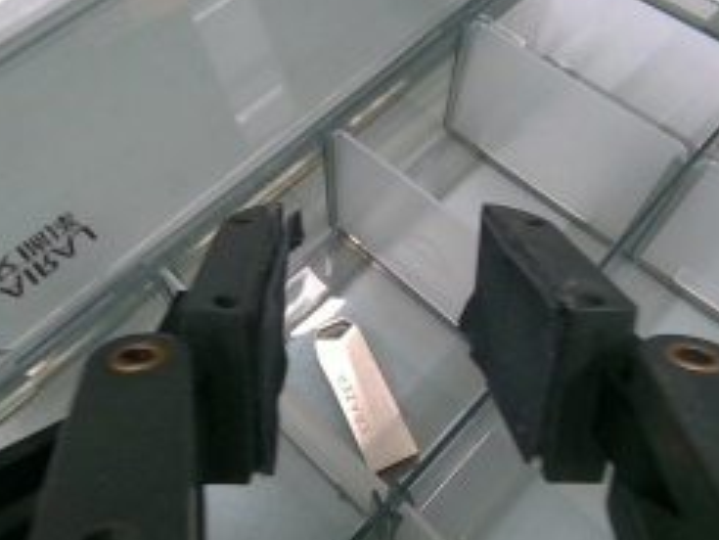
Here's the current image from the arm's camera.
is point [36, 7] nearer to camera compared to point [397, 424] Nope
Given point [556, 538] and point [16, 139], return the one closer to the camera. Point [556, 538]
Estimate how far from the lens point [215, 497] is. Measure in inches. 5.6 inches
What's the distance from my viewpoint to point [394, 394] (inches)? 6.1 inches
